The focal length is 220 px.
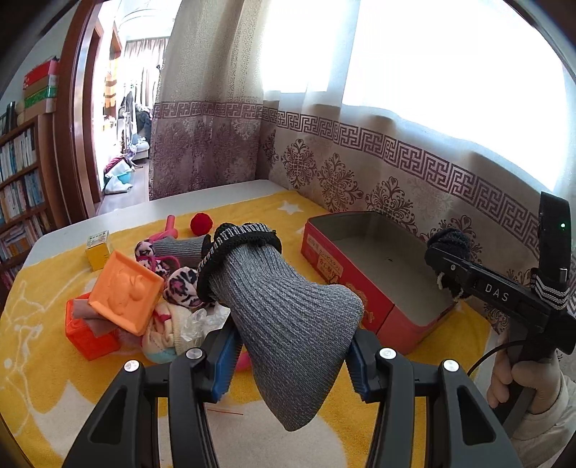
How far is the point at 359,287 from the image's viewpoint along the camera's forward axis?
0.256m

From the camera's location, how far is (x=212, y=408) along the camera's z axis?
156 millimetres

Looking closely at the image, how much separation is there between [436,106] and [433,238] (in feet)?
0.765

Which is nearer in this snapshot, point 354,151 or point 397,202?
point 397,202

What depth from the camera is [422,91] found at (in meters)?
0.247

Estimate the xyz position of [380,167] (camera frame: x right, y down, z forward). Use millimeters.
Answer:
(172, -167, 385)

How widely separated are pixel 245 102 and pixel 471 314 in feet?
2.350

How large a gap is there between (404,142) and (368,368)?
0.362 m

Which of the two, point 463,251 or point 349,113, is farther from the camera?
point 349,113

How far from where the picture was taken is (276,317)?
9.4 centimetres

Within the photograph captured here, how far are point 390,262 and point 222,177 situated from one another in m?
0.545

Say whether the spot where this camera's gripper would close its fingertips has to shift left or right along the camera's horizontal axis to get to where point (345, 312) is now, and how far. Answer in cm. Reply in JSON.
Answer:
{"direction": "right", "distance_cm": 2.5}

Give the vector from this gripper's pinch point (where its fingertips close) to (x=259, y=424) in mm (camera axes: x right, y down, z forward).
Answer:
(-28, 114, 19)

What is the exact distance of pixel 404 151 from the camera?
1.018 feet

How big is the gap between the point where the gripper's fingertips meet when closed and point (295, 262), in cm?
22.3

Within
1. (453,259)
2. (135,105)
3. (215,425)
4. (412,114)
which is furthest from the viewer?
(135,105)

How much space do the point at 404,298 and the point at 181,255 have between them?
332mm

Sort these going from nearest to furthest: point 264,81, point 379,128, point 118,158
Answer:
1. point 379,128
2. point 264,81
3. point 118,158

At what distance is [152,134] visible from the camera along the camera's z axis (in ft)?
1.539

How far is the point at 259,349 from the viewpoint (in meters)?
0.091

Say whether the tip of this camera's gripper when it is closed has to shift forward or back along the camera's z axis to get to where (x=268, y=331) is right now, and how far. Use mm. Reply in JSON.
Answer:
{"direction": "back", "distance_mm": 39}

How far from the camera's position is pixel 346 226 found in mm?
415

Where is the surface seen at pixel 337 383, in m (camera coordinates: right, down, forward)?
(0.046, 0.130, 0.191)

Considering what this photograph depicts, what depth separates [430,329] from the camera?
209mm

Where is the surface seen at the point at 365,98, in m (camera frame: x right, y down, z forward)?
(0.143, -0.302, 0.335)

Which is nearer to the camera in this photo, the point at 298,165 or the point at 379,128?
the point at 379,128

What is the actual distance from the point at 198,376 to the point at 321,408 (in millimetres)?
153
